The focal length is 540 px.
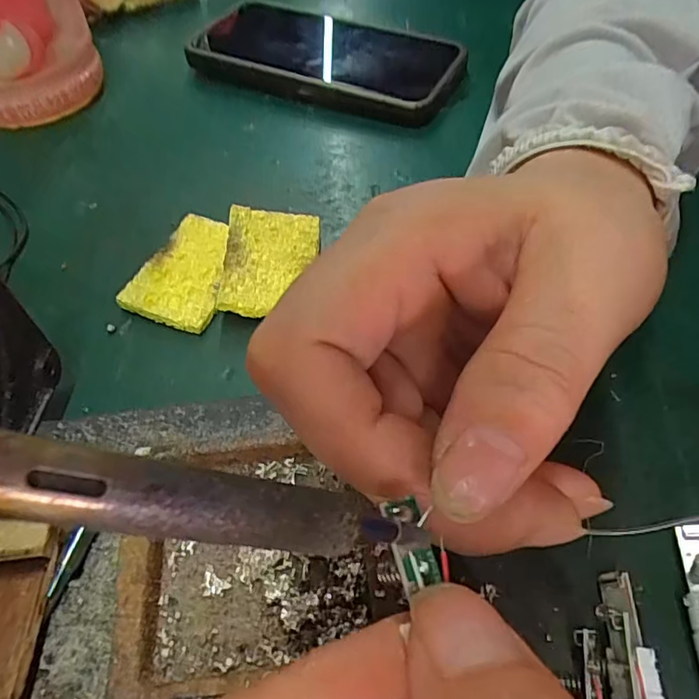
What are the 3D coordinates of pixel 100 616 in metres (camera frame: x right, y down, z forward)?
(-0.066, 0.070, 0.144)

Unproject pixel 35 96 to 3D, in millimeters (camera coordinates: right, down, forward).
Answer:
(-165, -133, 287)

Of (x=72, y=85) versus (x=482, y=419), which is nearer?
(x=482, y=419)

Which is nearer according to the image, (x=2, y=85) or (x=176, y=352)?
(x=176, y=352)

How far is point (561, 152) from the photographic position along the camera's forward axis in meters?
0.15

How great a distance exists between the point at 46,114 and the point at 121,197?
3.23 inches

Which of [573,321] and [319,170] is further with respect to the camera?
[319,170]

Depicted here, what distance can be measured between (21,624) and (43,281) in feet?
0.48

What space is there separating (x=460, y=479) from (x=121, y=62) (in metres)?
0.36

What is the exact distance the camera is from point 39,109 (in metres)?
0.29

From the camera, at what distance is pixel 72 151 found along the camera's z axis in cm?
29.1

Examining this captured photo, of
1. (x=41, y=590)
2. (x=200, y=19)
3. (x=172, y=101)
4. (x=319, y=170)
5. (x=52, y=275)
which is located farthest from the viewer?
(x=200, y=19)

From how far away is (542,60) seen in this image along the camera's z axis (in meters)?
0.21

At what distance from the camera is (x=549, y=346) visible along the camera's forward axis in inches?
3.77

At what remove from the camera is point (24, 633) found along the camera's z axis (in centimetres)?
13.4

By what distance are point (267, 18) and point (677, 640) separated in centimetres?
36.0

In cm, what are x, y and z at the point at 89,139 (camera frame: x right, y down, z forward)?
(-14.3, -11.5, 29.8)

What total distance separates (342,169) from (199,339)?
0.12 meters

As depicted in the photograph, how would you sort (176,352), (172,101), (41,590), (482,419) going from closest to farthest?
(482,419) < (41,590) < (176,352) < (172,101)

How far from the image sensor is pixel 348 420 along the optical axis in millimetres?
94

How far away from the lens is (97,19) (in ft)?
1.20

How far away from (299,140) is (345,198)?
0.198 ft

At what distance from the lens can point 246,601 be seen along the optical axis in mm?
153
